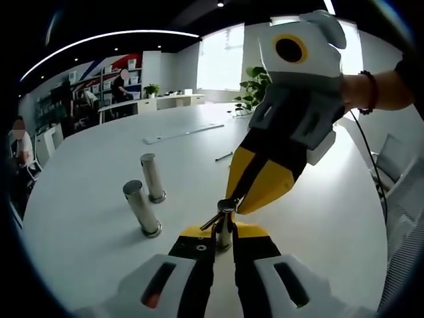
How much distance lies between the loose cotter pin at column 223, row 157 and pixel column 125, row 193, point to point?

about 22 centimetres

What is the distance between the camera and pixel column 221, row 223?

about 10 centimetres

Tell me the distance from the viewpoint to the short metal pin at column 225, row 228.

about 11 centimetres

Camera distance of the loose cotter pin at column 223, row 157?

about 30 centimetres

Depth to pixel column 198, row 95, please.

about 307 centimetres

Give the 3D distance separating pixel column 284, row 75 and the short metal pin at column 225, row 228.

about 15 centimetres

